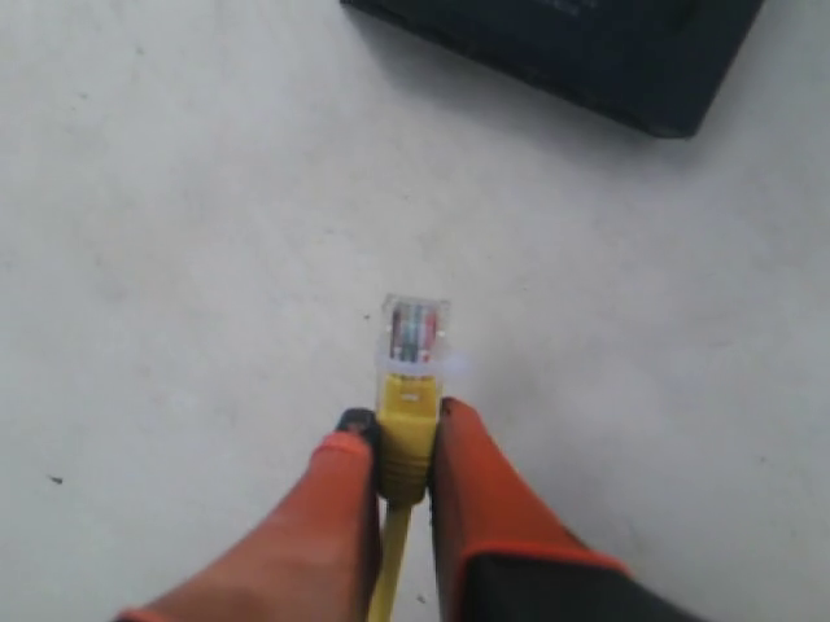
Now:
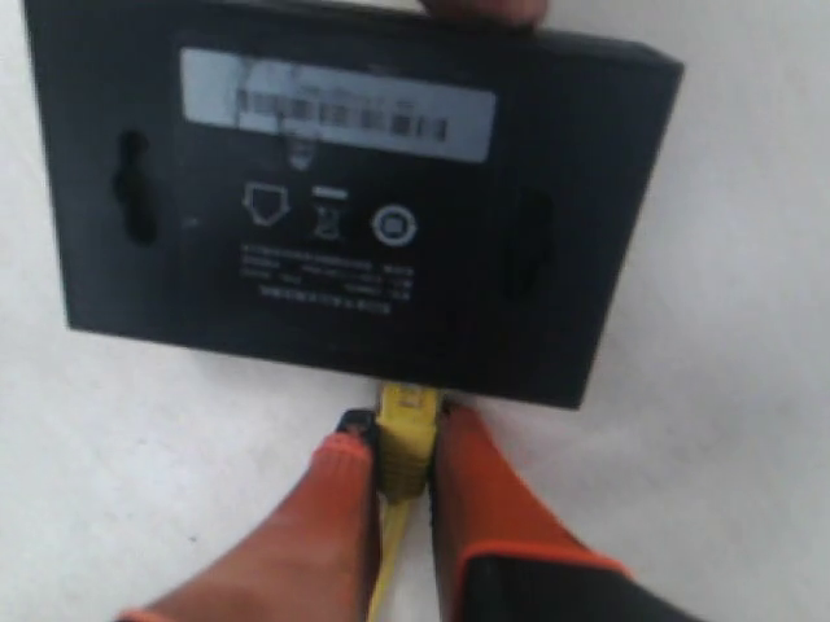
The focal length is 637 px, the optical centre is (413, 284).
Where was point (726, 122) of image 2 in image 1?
out of view
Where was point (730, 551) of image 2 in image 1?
[805, 297]
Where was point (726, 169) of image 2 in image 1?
out of view
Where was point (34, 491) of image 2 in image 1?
[230, 271]
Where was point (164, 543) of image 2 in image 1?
[335, 312]
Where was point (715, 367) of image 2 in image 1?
[792, 136]
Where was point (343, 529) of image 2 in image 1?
on the gripper
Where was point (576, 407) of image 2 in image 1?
[696, 131]
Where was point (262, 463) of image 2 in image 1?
[419, 238]
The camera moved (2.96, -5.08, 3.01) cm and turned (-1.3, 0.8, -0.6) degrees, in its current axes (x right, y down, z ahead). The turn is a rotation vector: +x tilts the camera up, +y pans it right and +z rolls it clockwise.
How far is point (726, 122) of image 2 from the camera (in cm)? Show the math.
Same point in image 1: out of view, so can't triangulate
Depth ≈ 10.7 cm
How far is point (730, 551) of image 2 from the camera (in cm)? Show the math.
Same point in image 1: (805, 297)
Lens distortion: small
Without the rotation = (805, 297) rotated by (1.3, -0.8, 0.6) degrees = (793, 287)
Parallax in y = 287 − 551 = -264 px
Pixels from centre = 287 − 284 = 3 px
Depth = (focal length × move down − pixels from centre × move ahead) ÷ parallax = (637 × (-5.08) − 3 × 3.01) ÷ (-264) = (-3235.96 − 9.03) ÷ (-264) = -3244.99 ÷ (-264) = 12.3 cm
